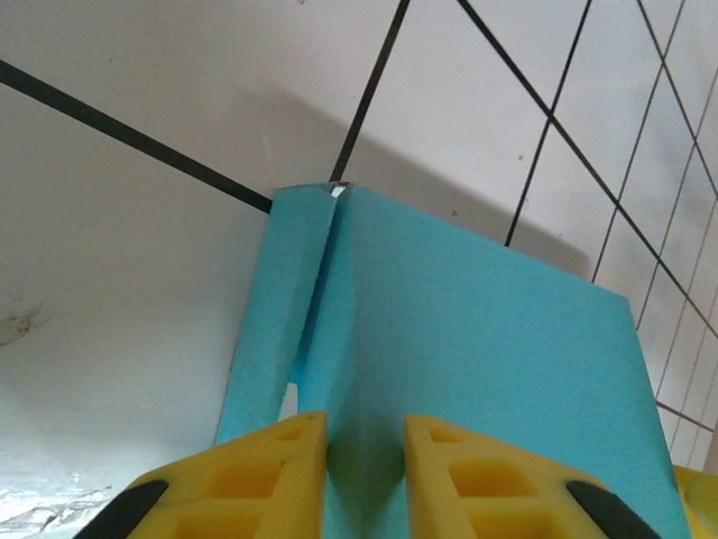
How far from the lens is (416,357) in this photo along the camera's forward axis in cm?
11.5

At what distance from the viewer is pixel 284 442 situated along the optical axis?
7.6cm

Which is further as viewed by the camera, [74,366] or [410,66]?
[410,66]

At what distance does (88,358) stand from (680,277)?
44.2 centimetres

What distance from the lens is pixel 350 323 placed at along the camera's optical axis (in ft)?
0.349

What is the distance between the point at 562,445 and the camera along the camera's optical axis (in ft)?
0.497

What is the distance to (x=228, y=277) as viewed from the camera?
0.122 m

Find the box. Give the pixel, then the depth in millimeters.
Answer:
(481, 337), 138 millimeters

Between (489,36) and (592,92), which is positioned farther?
(592,92)

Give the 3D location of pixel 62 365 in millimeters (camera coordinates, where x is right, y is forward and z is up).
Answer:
(-67, 100, -21)

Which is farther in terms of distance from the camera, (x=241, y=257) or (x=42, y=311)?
(x=241, y=257)

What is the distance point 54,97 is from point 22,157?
0.046ft

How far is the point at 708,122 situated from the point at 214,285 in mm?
422

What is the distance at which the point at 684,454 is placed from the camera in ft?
1.627

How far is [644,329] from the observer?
344 mm

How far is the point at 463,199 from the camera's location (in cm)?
18.0

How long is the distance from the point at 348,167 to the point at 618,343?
15.4 cm

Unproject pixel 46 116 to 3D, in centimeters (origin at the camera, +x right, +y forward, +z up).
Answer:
(-6.4, 9.1, 3.2)
